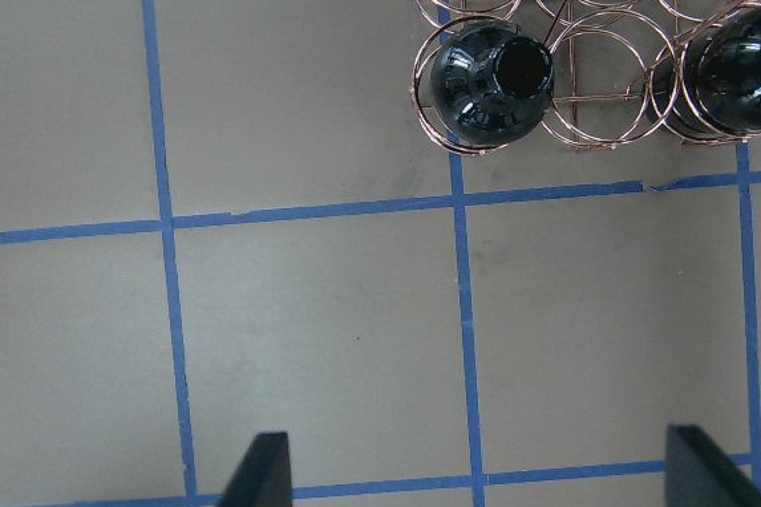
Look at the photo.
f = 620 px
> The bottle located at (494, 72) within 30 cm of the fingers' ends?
Yes
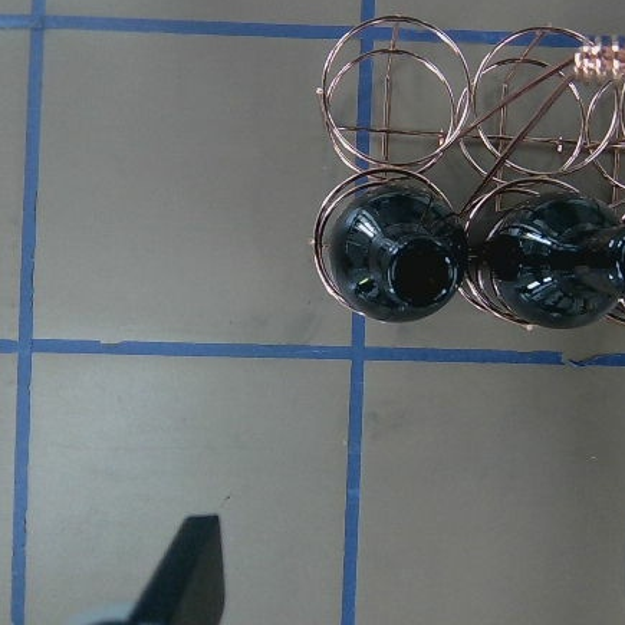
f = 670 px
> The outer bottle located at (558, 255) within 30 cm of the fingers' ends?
Yes
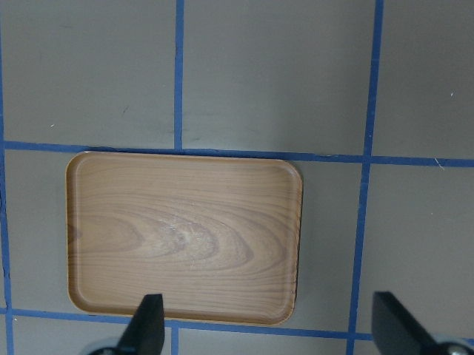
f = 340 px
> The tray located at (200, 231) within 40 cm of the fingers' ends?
Yes
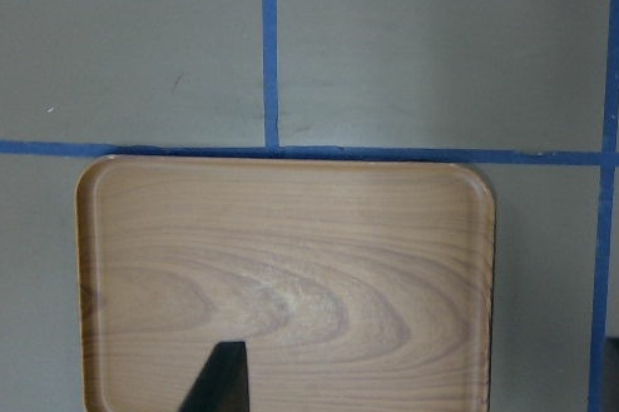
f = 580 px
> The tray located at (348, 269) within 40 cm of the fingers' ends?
Yes
